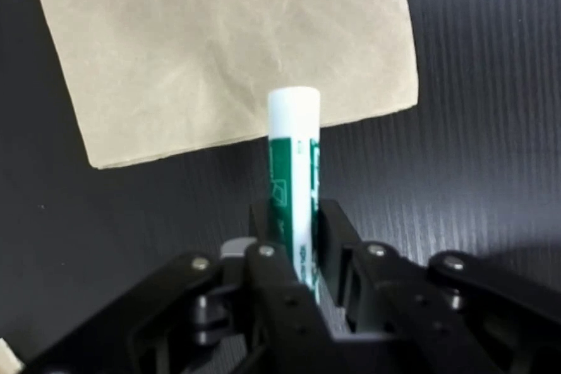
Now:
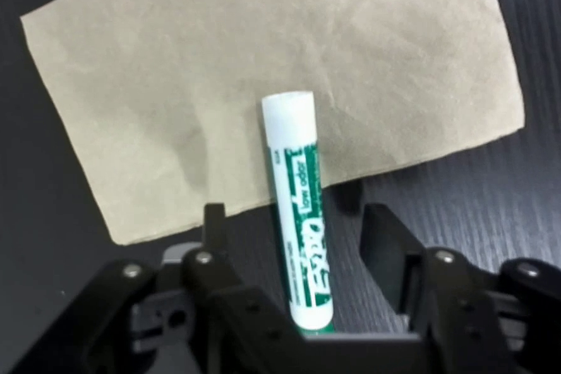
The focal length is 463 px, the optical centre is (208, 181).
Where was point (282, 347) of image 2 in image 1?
on the gripper
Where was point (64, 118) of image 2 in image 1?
[60, 54]
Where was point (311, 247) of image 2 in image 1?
moved
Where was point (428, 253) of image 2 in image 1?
on the gripper
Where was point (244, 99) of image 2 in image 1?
[211, 56]
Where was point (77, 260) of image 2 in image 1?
[57, 178]
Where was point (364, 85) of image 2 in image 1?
[305, 57]
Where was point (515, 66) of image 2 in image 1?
[415, 56]
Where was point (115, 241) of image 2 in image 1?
[92, 164]
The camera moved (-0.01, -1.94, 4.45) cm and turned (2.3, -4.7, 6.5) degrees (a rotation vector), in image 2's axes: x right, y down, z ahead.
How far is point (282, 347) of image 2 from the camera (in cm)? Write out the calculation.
Same point in image 1: it moves with the camera, so can't triangulate
Depth ≈ 8.4 cm
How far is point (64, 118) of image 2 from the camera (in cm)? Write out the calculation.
Same point in image 1: (60, 54)
Lens distortion: small
With the camera's turn undone = (60, 54) rotated by (-2.3, 4.7, -6.5) degrees = (90, 91)
Parallax in y = 91 − 118 = -27 px
Pixels from centre = 91 − 181 = -90 px
Depth = (focal length × move down − pixels from centre × move ahead) ÷ parallax = (463 × (-1.94) − (-90) × 4.45) ÷ (-27) = (-898.22 − (-400.5)) ÷ (-27) = -497.72 ÷ (-27) = 18.4 cm
